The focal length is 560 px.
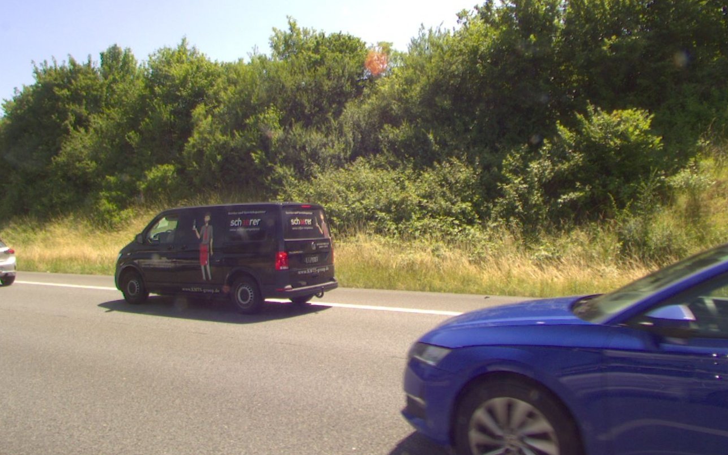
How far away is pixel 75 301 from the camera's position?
37.6ft

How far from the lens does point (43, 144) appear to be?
3442 cm

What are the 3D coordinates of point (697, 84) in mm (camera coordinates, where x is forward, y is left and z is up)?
(21646, -12394, 5132)

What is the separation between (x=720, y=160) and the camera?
1794cm

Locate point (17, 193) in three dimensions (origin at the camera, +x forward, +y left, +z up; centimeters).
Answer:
(3262, 2118, 201)

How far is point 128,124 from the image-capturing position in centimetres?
3373

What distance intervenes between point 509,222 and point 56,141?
97.2ft

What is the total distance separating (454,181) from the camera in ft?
64.3

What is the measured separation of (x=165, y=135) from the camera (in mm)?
32832

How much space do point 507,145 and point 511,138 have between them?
78cm

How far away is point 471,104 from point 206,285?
54.5 feet

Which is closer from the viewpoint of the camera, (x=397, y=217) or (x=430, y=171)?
(x=397, y=217)

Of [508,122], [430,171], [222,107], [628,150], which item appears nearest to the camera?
[628,150]

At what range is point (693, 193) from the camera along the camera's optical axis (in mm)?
16359

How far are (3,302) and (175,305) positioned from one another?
3903 mm

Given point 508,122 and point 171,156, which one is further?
point 171,156

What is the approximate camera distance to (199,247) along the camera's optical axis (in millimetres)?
10048

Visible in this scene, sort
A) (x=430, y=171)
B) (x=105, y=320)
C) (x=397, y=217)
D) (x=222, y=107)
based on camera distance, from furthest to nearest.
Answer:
(x=222, y=107) → (x=430, y=171) → (x=397, y=217) → (x=105, y=320)

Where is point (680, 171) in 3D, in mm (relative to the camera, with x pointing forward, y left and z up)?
(18280, -9958, 1710)

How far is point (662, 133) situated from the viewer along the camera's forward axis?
20.3 meters

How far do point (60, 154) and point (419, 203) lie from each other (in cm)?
2516

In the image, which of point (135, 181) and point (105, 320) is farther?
point (135, 181)

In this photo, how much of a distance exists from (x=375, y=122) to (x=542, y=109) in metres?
7.69
